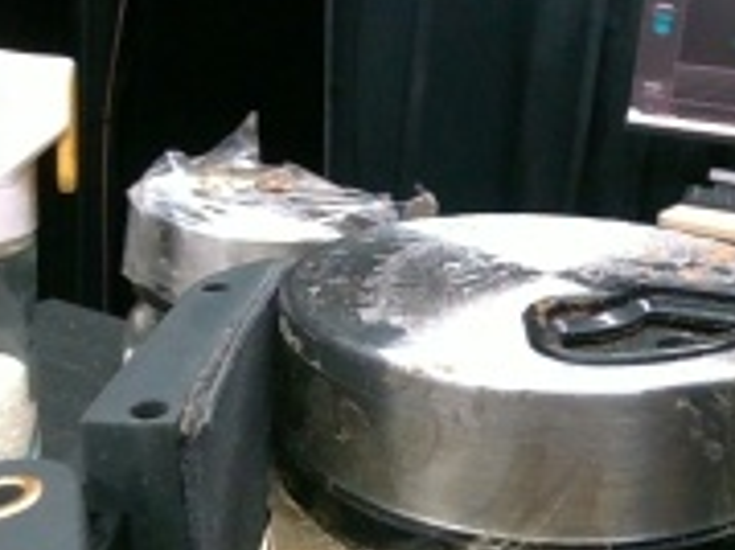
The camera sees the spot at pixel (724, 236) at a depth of 135.9 cm.
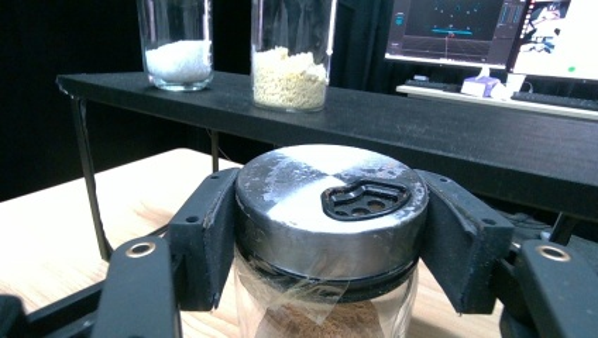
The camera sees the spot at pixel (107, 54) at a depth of 116.1 cm.
